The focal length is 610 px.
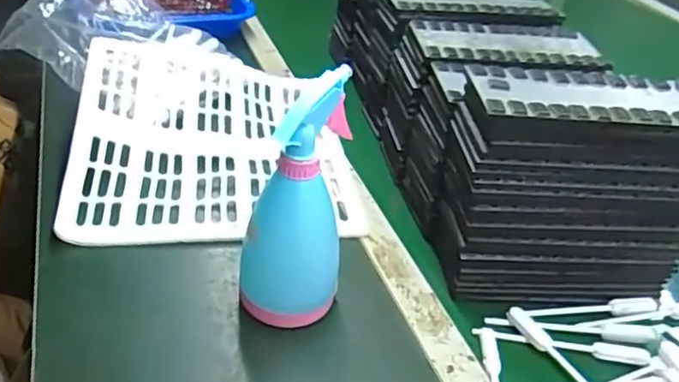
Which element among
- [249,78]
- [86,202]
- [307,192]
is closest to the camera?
[307,192]

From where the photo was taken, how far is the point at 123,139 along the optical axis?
637 mm

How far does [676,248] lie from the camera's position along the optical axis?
550 millimetres

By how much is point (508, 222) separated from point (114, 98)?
44.4 centimetres

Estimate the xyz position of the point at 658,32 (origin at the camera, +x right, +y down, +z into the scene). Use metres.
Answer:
(0.631, -0.314, 1.253)

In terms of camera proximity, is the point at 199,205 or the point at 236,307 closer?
the point at 236,307

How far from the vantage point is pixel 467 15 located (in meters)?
0.685

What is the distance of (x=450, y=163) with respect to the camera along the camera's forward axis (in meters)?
0.564

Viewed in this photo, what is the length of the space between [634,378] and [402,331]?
0.617ft

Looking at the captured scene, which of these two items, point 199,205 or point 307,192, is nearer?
point 307,192

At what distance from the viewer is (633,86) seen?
52.1 centimetres

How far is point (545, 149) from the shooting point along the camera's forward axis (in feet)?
1.589

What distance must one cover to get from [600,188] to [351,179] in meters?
0.264

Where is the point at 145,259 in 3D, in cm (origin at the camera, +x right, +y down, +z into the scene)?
(-17.9, 6.3, 54.9)

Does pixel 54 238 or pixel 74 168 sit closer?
pixel 54 238

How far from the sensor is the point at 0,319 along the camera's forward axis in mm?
701

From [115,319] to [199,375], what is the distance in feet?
0.298

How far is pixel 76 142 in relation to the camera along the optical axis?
0.611m

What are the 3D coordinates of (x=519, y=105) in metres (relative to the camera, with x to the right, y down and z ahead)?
(0.135, -0.064, 0.467)

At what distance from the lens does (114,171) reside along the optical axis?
60.8 cm

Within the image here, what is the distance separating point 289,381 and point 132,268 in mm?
182

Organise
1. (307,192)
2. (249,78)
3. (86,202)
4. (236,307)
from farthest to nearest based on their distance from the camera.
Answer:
1. (249,78)
2. (86,202)
3. (236,307)
4. (307,192)

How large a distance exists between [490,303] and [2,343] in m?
0.572
